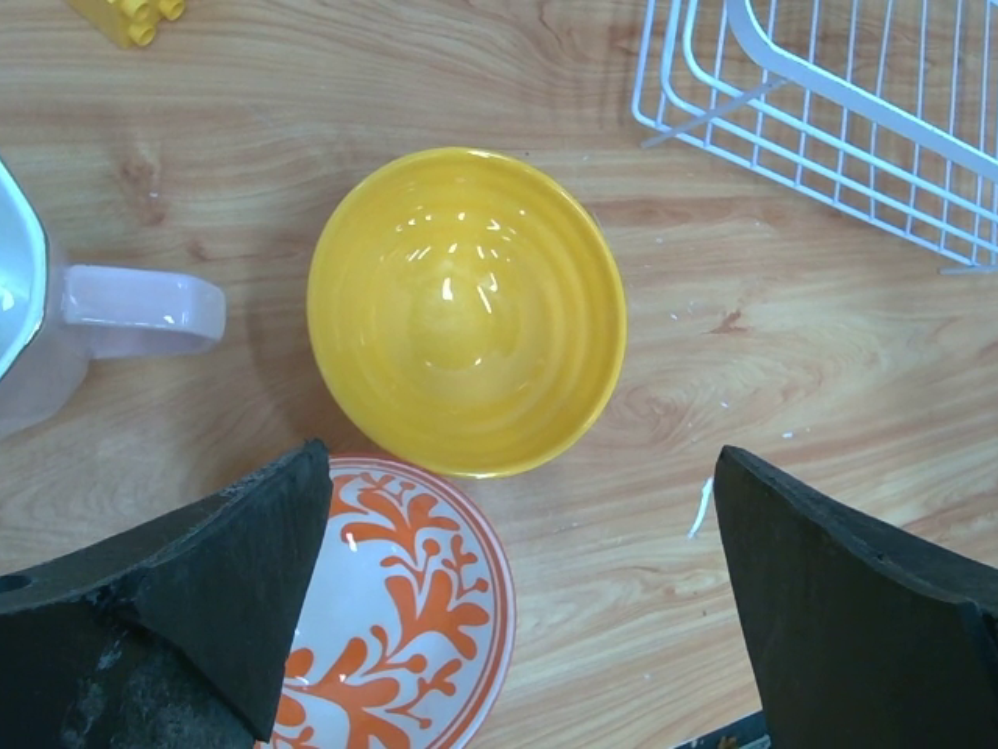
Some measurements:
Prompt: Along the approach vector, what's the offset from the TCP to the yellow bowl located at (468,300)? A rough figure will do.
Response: Around 12 cm forward.

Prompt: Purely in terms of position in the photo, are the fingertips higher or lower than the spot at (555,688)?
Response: The fingertips are higher in the photo.

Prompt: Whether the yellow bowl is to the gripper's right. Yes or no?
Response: No.

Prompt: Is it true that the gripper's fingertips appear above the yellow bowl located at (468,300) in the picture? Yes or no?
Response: No.

